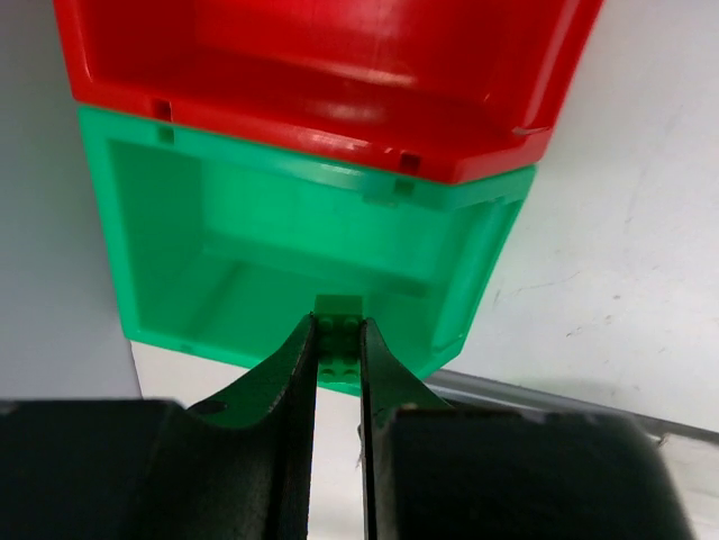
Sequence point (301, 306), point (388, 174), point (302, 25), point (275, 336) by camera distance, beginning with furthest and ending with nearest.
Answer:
point (301, 306), point (275, 336), point (302, 25), point (388, 174)

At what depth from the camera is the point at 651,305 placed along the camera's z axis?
0.255 metres

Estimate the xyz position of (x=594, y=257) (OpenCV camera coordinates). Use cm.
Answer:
(13.2, -0.9, 24.4)

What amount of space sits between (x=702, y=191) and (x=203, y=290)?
0.267 m

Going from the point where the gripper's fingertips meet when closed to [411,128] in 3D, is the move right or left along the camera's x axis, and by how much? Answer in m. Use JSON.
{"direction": "right", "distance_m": 0.026}

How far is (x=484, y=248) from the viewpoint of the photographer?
0.206 meters

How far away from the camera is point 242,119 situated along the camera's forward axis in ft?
0.496

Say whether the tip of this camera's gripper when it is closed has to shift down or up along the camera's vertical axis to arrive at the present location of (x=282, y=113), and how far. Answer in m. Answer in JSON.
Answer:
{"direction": "up", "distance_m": 0.074}

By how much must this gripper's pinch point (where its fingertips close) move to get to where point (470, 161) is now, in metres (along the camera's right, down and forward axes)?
(0.045, -0.056, 0.002)

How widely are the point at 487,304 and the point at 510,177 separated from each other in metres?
0.116

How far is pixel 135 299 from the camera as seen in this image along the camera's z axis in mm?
216

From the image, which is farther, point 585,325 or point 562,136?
point 585,325

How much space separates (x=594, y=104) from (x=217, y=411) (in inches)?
8.29

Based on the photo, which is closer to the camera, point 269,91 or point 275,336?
point 269,91

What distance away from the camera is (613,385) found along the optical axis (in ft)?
0.966

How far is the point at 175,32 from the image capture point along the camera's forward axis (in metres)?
0.188

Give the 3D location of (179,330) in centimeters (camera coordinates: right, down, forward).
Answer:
(-9.3, 3.0, 22.9)

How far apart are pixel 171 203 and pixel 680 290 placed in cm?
28.3

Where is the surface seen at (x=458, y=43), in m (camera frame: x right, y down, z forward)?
(0.045, -0.102, 0.194)

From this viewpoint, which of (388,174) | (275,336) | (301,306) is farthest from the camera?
(301,306)

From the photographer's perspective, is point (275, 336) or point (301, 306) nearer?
point (275, 336)

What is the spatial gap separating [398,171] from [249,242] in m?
0.150

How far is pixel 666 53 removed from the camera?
185mm

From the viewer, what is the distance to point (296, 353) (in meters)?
0.108

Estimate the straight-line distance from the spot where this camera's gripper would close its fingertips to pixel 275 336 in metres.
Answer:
0.096

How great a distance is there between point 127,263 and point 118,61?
0.087 meters

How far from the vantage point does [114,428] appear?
33 millimetres
